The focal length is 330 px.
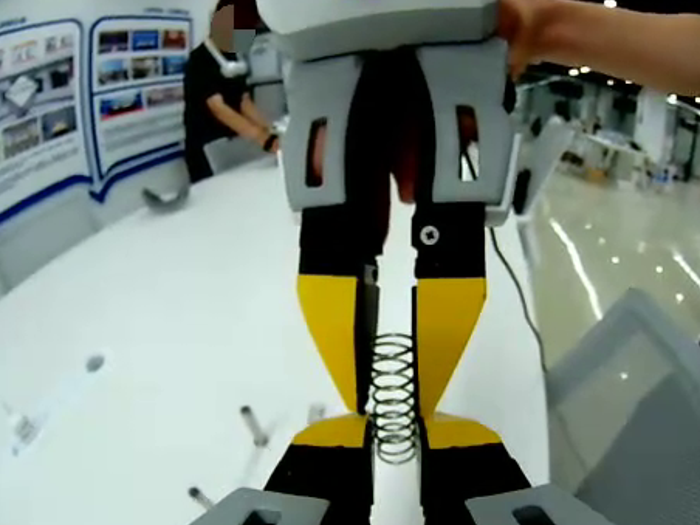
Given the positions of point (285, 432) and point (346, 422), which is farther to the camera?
point (285, 432)

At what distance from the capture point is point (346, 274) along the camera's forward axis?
0.097 metres

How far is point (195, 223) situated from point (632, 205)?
5.261m

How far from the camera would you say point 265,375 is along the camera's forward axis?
0.377 meters

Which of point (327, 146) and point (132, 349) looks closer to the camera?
point (327, 146)

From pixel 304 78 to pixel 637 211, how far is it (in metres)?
5.127

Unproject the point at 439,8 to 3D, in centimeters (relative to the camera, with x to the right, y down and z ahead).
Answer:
(2.4, -7.5, 7.3)

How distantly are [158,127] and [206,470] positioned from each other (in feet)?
8.167

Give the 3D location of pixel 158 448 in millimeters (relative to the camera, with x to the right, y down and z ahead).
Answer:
(-214, 199, 271)

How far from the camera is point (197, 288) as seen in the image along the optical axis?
54.7 cm

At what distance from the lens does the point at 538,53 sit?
0.140 meters

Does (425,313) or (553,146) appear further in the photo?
(553,146)

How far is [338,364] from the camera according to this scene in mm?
99

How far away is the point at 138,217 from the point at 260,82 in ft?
6.441

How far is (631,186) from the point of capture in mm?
4208

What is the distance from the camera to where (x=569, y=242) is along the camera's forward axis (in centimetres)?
249.5

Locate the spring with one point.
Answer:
[394,397]

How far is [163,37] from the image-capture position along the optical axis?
5.640ft
